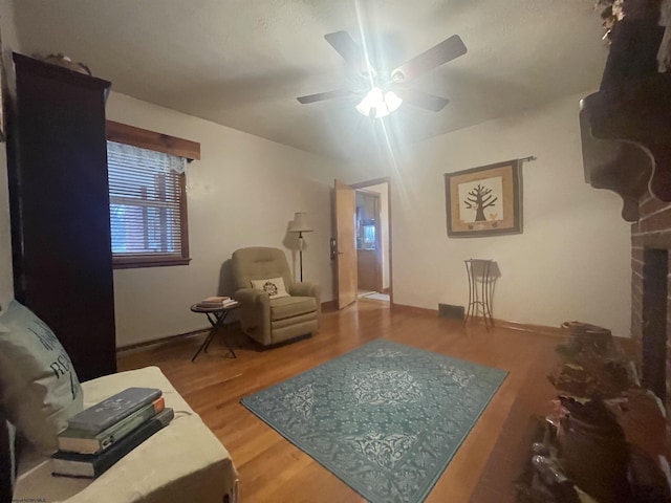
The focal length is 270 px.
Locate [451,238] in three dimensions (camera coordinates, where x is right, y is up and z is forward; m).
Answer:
(1.58, 0.18, 3.63)

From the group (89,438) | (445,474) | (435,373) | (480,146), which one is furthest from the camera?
(480,146)

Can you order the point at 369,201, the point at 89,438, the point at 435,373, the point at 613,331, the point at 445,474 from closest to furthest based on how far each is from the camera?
the point at 89,438 < the point at 445,474 < the point at 435,373 < the point at 613,331 < the point at 369,201

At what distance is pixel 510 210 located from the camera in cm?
313

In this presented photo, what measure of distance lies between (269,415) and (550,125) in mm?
3782

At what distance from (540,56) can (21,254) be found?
11.9 feet

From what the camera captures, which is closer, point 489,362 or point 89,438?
point 89,438

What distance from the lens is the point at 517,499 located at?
105 centimetres

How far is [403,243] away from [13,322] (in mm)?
3902

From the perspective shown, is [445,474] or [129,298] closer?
[445,474]

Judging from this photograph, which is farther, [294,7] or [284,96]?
[284,96]

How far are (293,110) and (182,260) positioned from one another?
205 cm

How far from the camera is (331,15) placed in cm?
168

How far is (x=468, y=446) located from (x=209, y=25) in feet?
9.66

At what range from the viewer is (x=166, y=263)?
2.85 m

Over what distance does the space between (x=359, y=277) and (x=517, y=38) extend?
15.7ft

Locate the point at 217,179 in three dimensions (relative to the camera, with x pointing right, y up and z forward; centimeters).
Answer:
(-144, 88, 325)

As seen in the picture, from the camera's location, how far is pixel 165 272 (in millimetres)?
2863

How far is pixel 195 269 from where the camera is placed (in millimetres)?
3086

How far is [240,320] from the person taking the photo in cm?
300

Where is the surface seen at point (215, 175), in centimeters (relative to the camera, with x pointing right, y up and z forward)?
(-146, 92, 323)

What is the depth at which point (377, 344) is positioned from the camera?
2740 mm

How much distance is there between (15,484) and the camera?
2.26 feet
